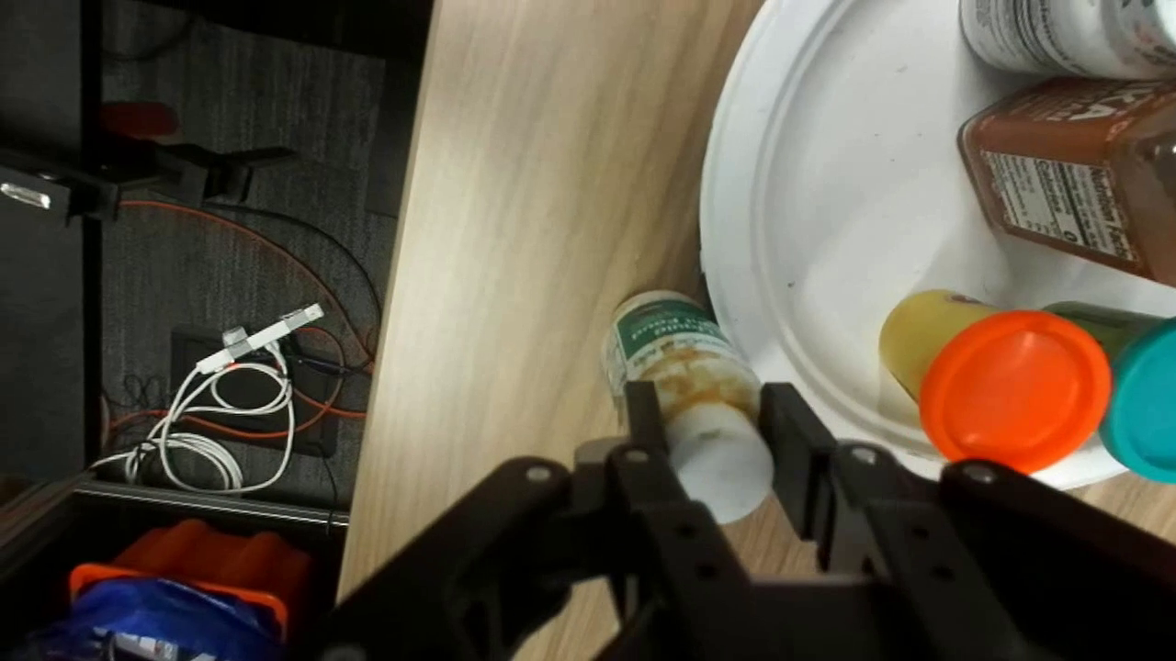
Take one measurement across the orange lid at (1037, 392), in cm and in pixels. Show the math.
Physical size ≈ 5.0 cm
Endpoints: (926, 375), (1106, 404)
Size in pixels = sqrt((1106 - 926)^2 + (404 - 375)^2) = 182 px
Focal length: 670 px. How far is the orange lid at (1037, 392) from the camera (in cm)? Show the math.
Distance = focal length * physical size / size in pixels = 670 * 5.0 / 182 = 18.4 cm
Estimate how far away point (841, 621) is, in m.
0.088
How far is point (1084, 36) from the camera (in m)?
0.158
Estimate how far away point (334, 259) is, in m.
1.333
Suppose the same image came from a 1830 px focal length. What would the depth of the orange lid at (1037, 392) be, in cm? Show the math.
Distance = focal length * physical size / size in pixels = 1830 * 5.0 / 182 = 50.3 cm
